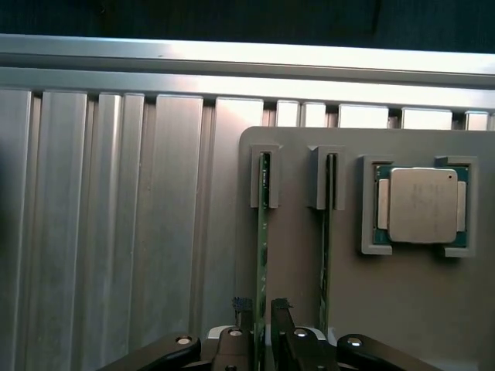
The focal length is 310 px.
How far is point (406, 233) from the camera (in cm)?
17.2
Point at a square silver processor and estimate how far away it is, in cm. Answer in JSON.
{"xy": [423, 192], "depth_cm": 17.1}
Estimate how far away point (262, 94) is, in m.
0.198
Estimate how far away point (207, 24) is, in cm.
105.0
